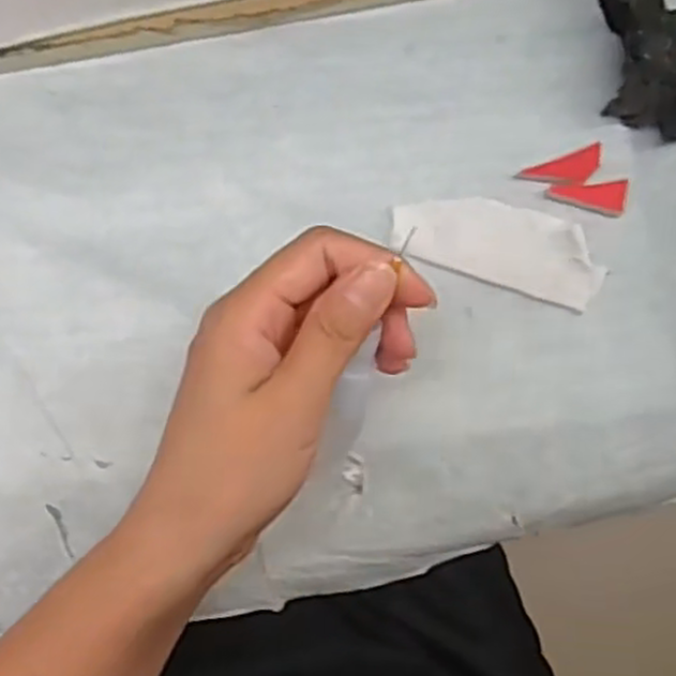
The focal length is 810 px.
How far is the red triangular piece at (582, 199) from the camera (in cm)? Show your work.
Edges: (545, 196), (628, 190)
True span ≈ 3.6 cm
Span in pixels = √((628 - 545)² + (196 - 190)²) = 83 px
Depth = focal length × true span / span in pixels = 810 × 3.6 / 83 = 35.1 cm
